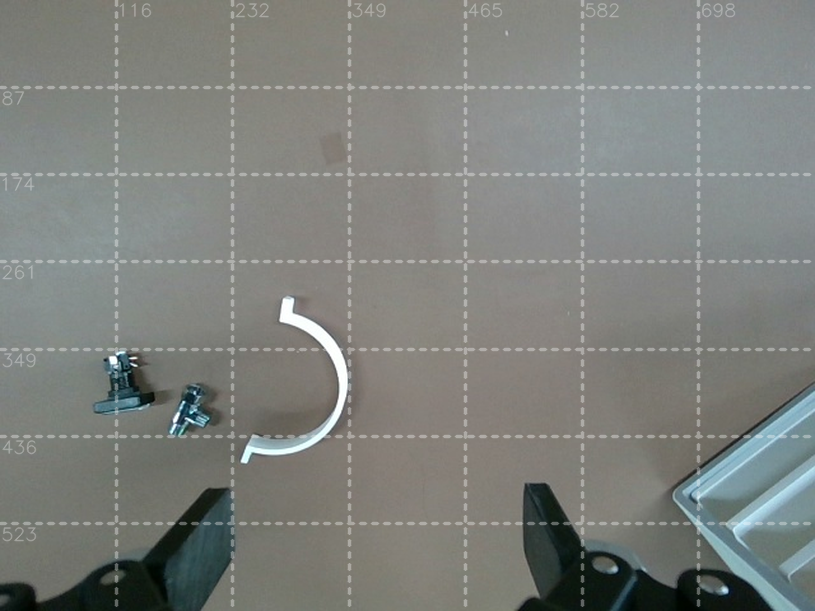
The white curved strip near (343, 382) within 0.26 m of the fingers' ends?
No.
